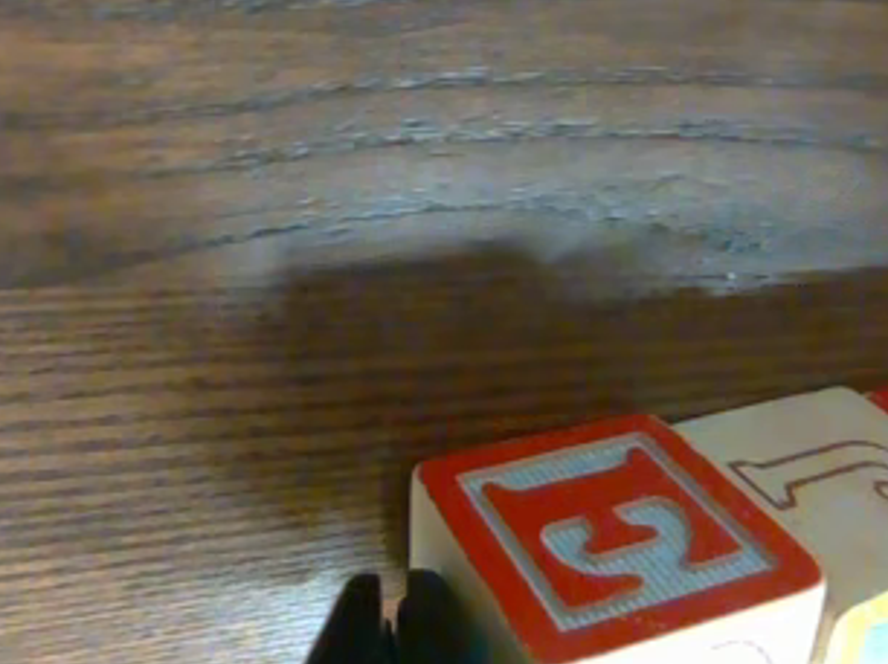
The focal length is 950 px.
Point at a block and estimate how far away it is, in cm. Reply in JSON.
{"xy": [628, 578], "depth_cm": 8.4}
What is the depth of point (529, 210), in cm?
9.2
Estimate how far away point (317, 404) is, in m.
0.093
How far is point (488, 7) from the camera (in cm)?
8.2
